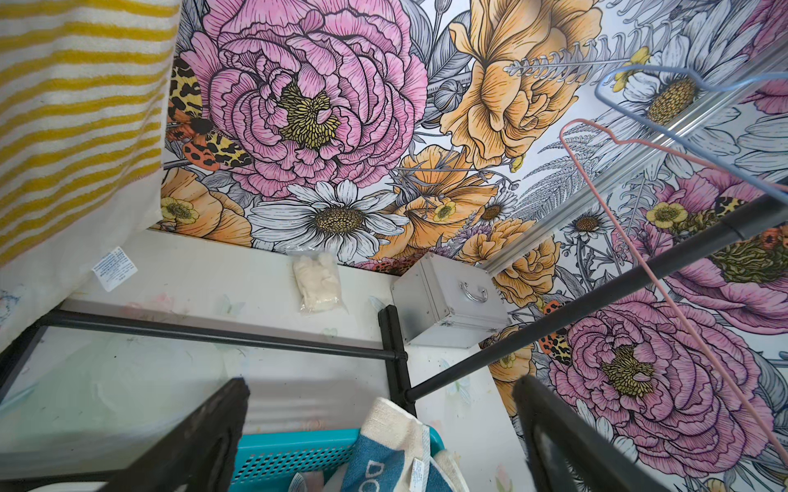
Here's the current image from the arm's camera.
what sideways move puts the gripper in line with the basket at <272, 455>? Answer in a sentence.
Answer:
To be in line with the basket at <272, 455>, the fingertips should slide 5.2 in left.
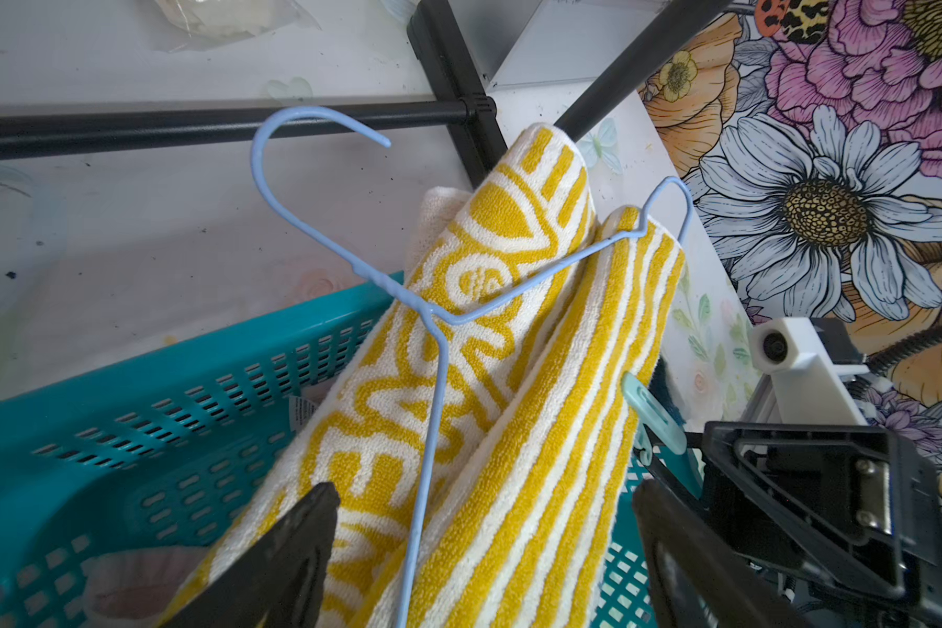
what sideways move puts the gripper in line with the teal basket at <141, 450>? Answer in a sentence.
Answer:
To be in line with the teal basket at <141, 450>, the fingertips should slide 6.6 in left.
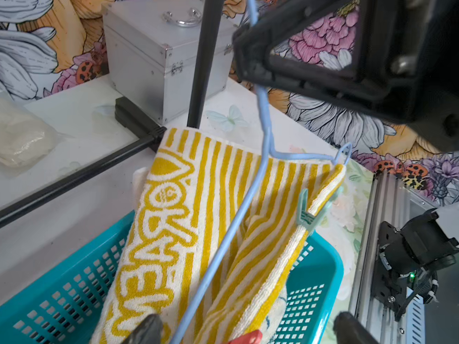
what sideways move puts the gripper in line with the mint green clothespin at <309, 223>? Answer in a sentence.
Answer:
To be in line with the mint green clothespin at <309, 223>, the fingertips should slide 1.9 in right.
